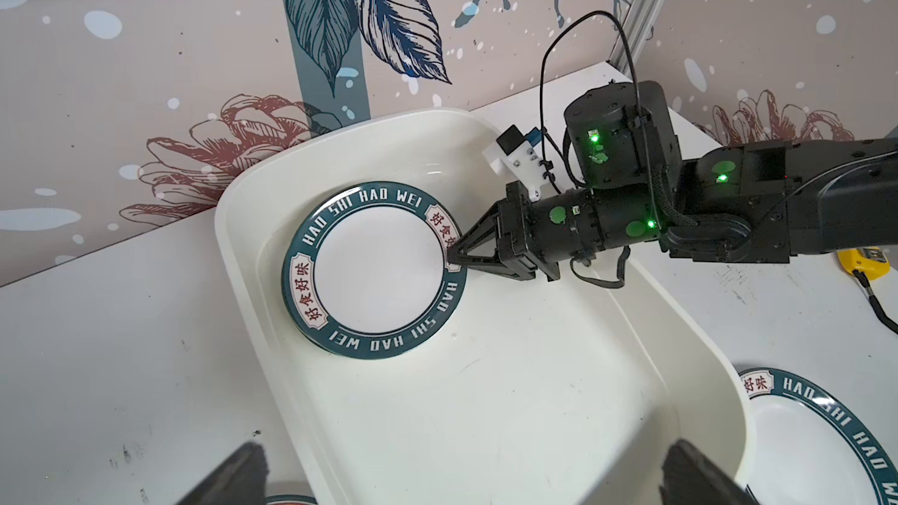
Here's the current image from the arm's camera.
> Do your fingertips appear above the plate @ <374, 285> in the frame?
No.
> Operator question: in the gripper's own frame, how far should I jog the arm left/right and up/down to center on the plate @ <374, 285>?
It's 93 mm to the left and 160 mm down.
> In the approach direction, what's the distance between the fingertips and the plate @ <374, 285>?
297 mm along the approach axis.
